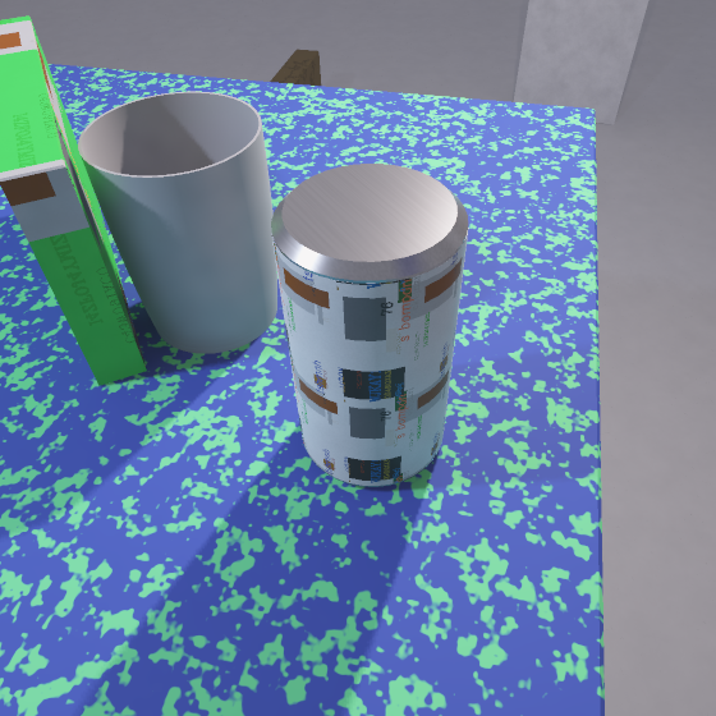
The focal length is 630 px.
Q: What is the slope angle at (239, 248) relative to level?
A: 88 deg.
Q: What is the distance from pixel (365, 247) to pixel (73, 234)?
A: 0.139 m.
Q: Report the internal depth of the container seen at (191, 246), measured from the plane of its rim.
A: 0.105 m.
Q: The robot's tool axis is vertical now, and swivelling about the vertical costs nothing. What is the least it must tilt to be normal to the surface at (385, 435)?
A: 90 deg.
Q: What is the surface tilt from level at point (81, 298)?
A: 90 deg.
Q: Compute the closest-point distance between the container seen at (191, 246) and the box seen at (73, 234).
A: 0.005 m.
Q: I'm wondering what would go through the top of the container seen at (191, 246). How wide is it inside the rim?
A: 0.078 m.
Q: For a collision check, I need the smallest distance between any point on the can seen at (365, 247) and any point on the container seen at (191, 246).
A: 0.051 m.
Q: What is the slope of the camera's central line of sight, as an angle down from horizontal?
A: 46 deg.
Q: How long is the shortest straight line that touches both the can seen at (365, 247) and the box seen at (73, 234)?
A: 0.090 m.
